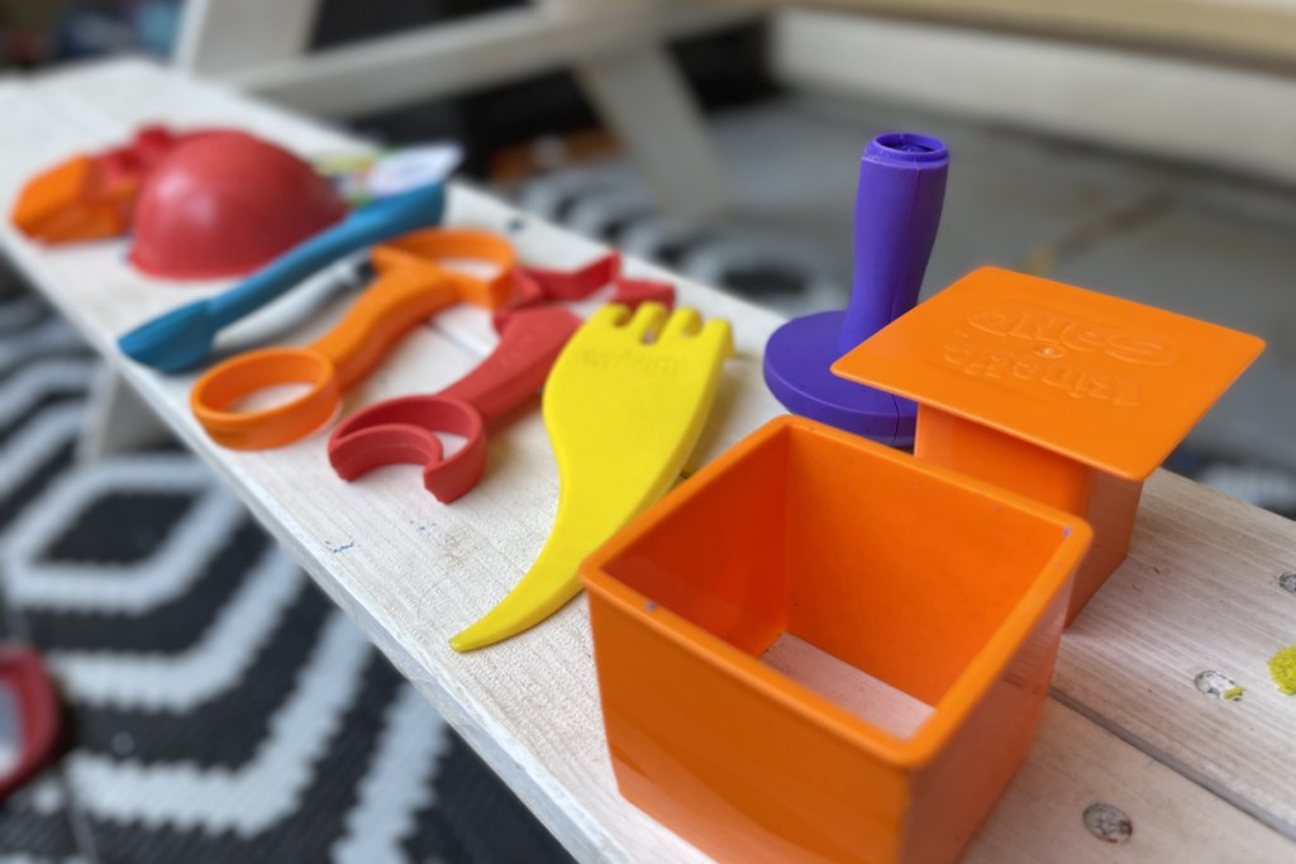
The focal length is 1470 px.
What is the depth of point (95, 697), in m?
0.66
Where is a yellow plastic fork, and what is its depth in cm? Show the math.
Location: (613, 443)
Endpoints: (494, 643), (684, 309)
Size in the image = √((684 − 494)² + (643 − 309)²) = 384 px
True size ≈ 10.6 cm
Depth = focal length × true size ÷ size in the image = 1470 × 10.6 ÷ 384 = 40.6 cm
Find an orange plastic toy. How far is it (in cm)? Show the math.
Location: (1056, 391)
Endpoints: (838, 361), (1195, 423)
Size in the image = √((1195 − 838)² + (423 − 361)²) = 362 px
True size ≈ 8.5 cm
Depth = focal length × true size ÷ size in the image = 1470 × 8.5 ÷ 362 = 34.5 cm
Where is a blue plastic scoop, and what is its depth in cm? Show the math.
Location: (276, 280)
Endpoints: (130, 358), (442, 186)
Size in the image = √((442 − 130)² + (358 − 186)²) = 356 px
True size ≈ 12.2 cm
Depth = focal length × true size ÷ size in the image = 1470 × 12.2 ÷ 356 = 50.4 cm
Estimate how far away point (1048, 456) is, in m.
0.33
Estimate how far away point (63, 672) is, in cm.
67.2
